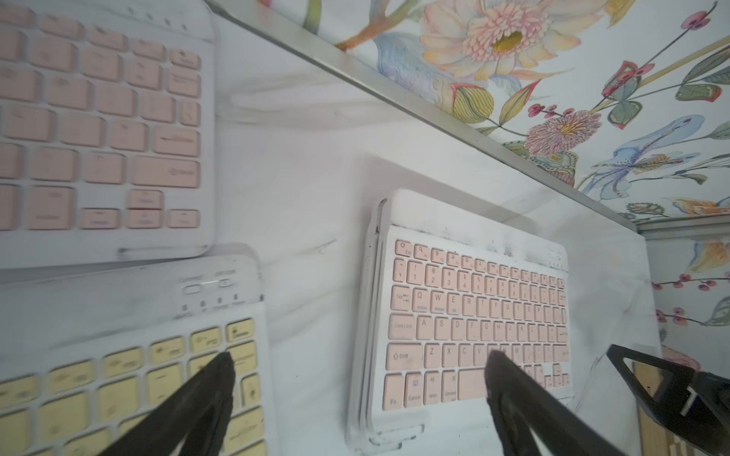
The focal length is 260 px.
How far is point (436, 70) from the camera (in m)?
0.254
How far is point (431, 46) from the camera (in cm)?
23.1
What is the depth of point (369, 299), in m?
0.172
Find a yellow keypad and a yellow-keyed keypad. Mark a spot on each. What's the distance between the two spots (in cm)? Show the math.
Yellow keypad: at (120, 393), depth ≈ 11.7 cm
Yellow-keyed keypad: at (165, 350), depth ≈ 12.7 cm
Difference in the image plane ≈ 1.9 cm
Depth difference = 12.7 - 11.7 = 1.0 cm
Distance = sqrt(difference in the image plane^2 + depth difference^2) = sqrt(1.9^2 + 1.0^2) = 2.1 cm
